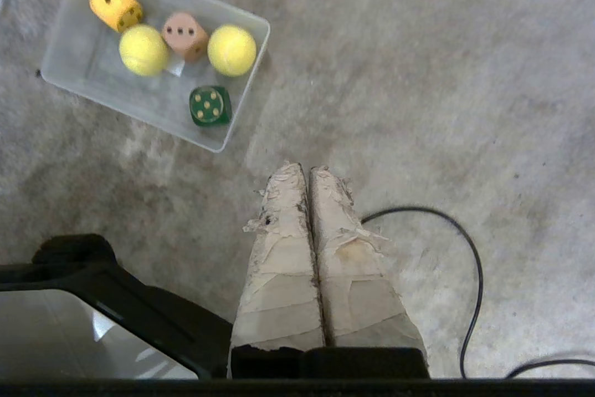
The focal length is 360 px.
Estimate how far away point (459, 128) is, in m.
0.519
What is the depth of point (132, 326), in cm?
33.6
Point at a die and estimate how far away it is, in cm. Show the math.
Location: (186, 37)
Edges: (171, 49), (199, 24)
Apparent size = sqrt((199 - 171)**2 + (49 - 24)**2) = 38 px
Physical size ~ 4.9 cm
Distance from the camera = focal length * physical size / apparent size = 360 * 4.9 / 38 = 46.4 cm
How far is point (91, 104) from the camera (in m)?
0.549
